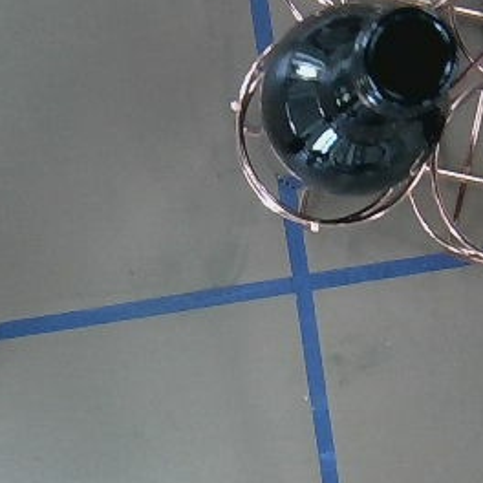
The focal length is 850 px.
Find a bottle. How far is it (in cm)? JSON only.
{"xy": [357, 79], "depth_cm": 23.5}
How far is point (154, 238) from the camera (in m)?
0.478
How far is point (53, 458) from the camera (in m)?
0.492
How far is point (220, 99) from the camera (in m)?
0.469
